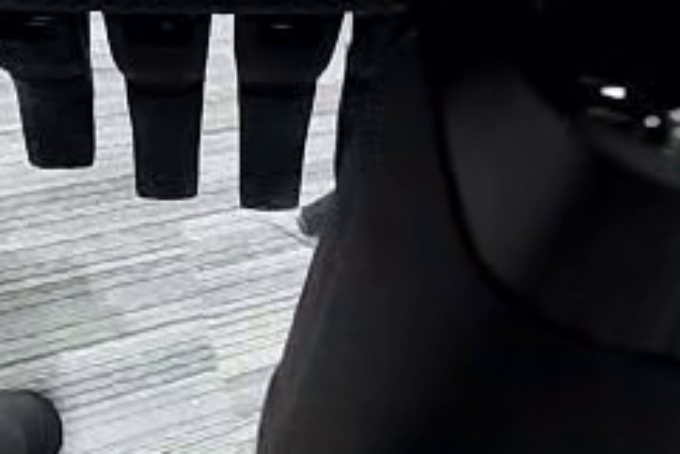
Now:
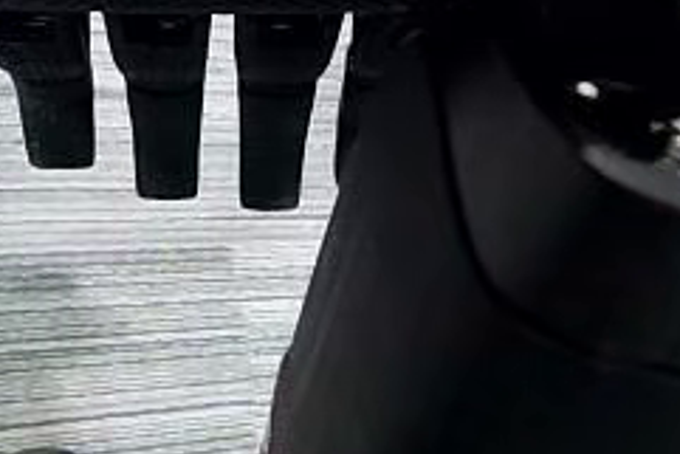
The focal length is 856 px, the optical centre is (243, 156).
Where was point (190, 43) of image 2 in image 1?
on the gripper
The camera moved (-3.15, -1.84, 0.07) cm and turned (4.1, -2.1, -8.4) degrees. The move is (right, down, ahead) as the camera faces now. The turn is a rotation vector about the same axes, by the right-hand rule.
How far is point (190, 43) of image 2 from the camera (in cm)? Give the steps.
In image 1: it moves with the camera, so can't triangulate
Depth by eye ≈ 13.2 cm
